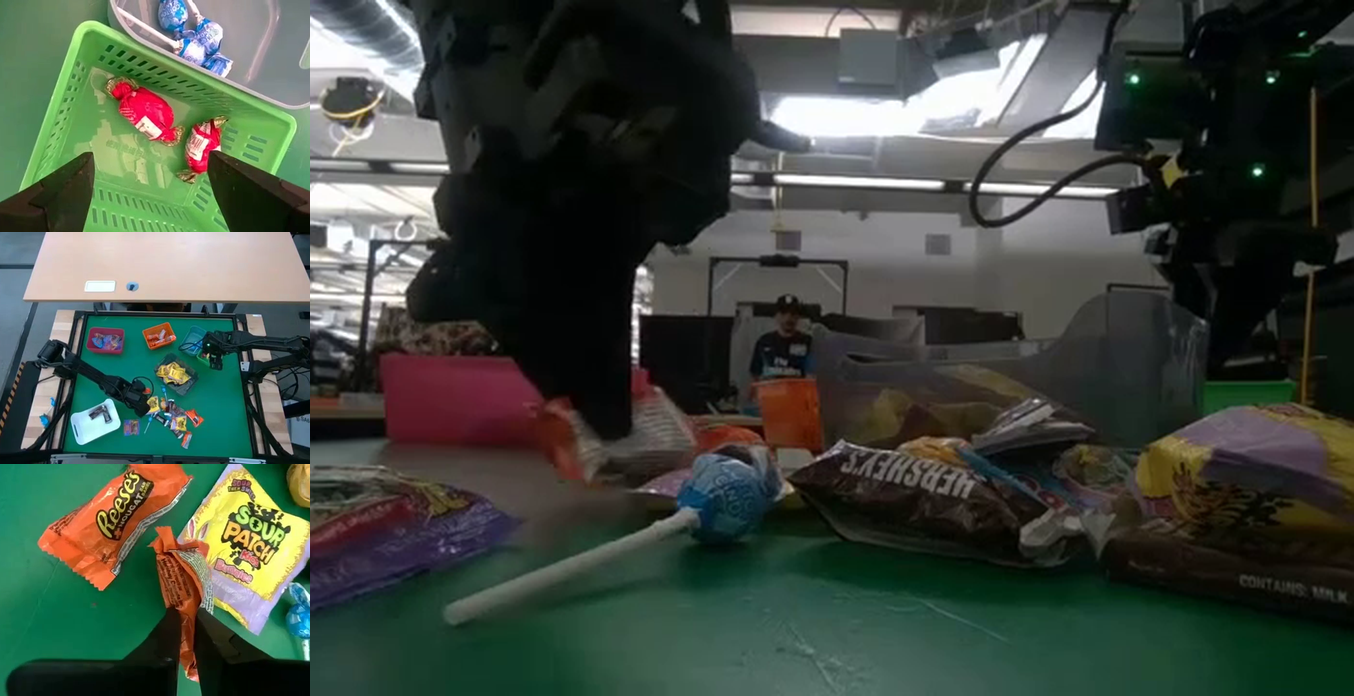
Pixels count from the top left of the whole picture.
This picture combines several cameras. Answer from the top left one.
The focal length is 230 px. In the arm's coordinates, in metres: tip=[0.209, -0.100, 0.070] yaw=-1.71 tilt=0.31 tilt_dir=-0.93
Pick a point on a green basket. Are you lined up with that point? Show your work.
Green basket: pixel (72, 134)
Where the gripper would land: (120, 136)
Offset right in the image ≈ -0.037 m
Offset up in the image ≈ 0.003 m
Image right, in the arm's axes = (cos(yaw), sin(yaw)) = (cos(-1.71), sin(-1.71)) = (-0.139, -0.990)
Image up, in the arm's axes = (-sin(yaw), cos(yaw)) = (0.990, -0.139)
Move = offset right × image right + offset up × image up = -0.037 × (-0.139, -0.990) + 0.003 × (0.990, -0.139) = (0.008, 0.036) m
New position = tip + move = (0.209, -0.100) + (0.008, 0.036) = (0.217, -0.064) m
Distance to move = √(0.008² + 0.036²) = 0.037 m
Lined up (within 0.02 m)? 0.037 ≥ 0.02, so no
